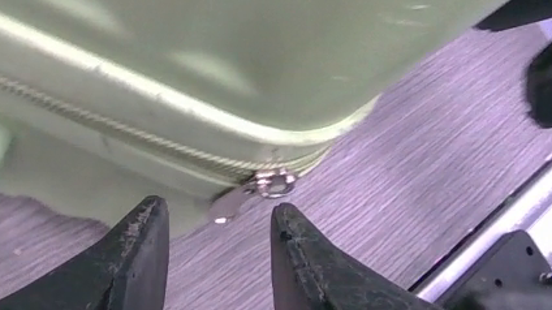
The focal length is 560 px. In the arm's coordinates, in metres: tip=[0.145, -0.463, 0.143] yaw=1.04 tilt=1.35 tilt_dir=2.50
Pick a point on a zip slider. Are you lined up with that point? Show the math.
Zip slider: at (271, 184)
Where the gripper would land if lowered straight down: (101, 297)
Gap right in the image ≈ 0.010 m
Gap up in the image ≈ 0.007 m
Image right, in the arm's axes = (cos(yaw), sin(yaw)) = (cos(1.04), sin(1.04)) = (0.506, 0.862)
Image up, in the arm's axes = (-sin(yaw), cos(yaw)) = (-0.862, 0.506)
Move = gap right × image right + gap up × image up = 0.010 × (0.506, 0.862) + 0.007 × (-0.862, 0.506) = (-0.001, 0.012) m
New position = tip + move = (0.145, -0.463) + (-0.001, 0.012) = (0.144, -0.451) m
Length of the move = √((-0.001)² + 0.012²) = 0.012 m
Lined up (within 0.02 m)? 0.012 < 0.02, so yes
